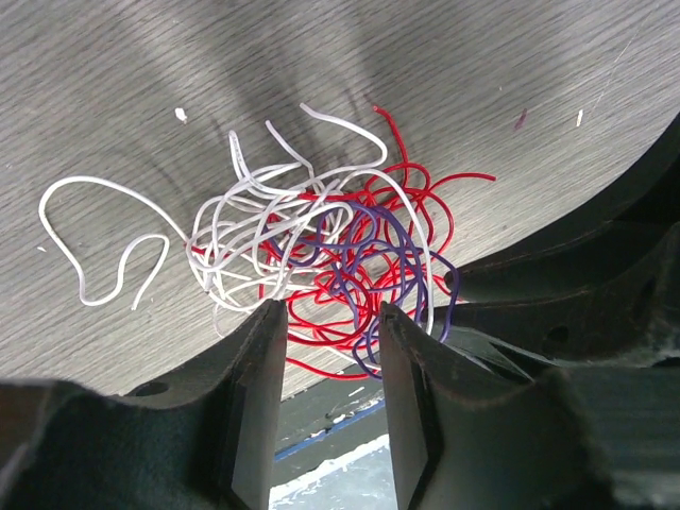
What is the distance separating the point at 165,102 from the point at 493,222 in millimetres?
176

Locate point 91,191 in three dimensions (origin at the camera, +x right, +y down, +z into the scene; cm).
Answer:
(-9.5, -2.5, 15.8)

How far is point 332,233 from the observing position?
0.183 meters

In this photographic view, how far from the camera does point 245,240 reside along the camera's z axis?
0.185 meters

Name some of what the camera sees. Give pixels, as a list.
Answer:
- red wire (413,190)
- white wire (228,250)

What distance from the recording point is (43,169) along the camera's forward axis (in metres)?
0.148

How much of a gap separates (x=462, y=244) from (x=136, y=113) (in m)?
0.174

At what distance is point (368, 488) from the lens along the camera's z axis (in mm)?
415

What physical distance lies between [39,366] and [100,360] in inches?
1.04

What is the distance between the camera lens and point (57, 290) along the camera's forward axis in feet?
0.591

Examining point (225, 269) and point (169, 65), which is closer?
point (169, 65)

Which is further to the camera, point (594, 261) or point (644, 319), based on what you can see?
point (594, 261)

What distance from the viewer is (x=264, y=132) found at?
0.538ft

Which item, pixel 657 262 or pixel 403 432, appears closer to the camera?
pixel 657 262

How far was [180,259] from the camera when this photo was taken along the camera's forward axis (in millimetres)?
189

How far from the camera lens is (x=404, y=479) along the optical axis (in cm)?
9.2

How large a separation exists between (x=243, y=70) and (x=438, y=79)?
7.9 cm

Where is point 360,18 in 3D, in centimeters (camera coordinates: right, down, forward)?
(0.7, -8.6, 14.8)
